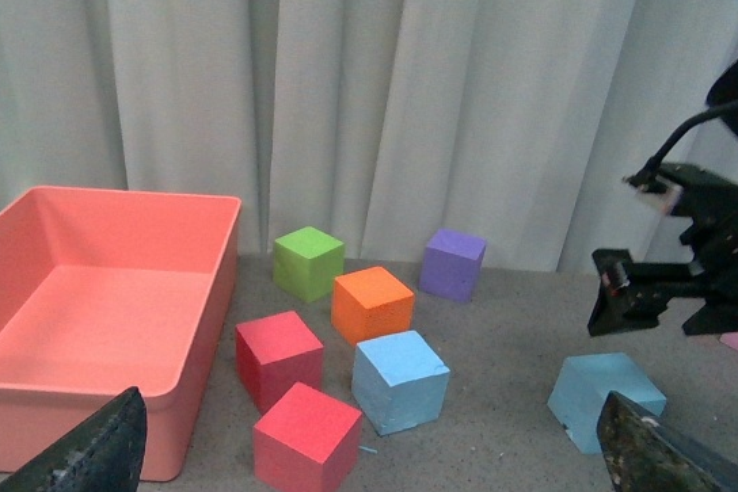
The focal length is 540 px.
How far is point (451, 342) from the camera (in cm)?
58.9
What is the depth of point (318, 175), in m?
0.666
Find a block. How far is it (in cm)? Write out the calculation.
Position in the image: (308, 437)
Edge pixels: (279, 490), (331, 397)
Size in pixels = sqrt((331 - 279)^2 + (490 - 397)^2) = 107 px
Physical size ≈ 8.1 cm
Depth = focal length * physical size / size in pixels = 540 * 8.1 / 107 = 40.9 cm
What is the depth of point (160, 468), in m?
0.401
